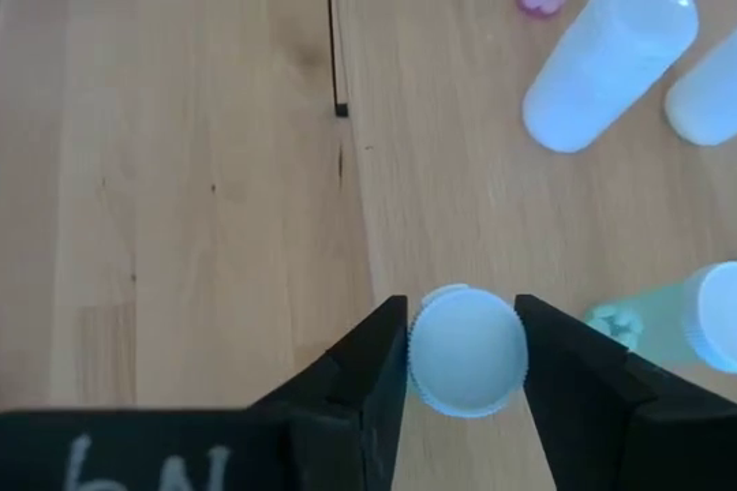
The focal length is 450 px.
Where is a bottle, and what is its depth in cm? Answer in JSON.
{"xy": [629, 36], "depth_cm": 12.8}
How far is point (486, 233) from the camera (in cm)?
16.6
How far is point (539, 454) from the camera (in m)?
0.15
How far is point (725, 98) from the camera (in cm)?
16.6
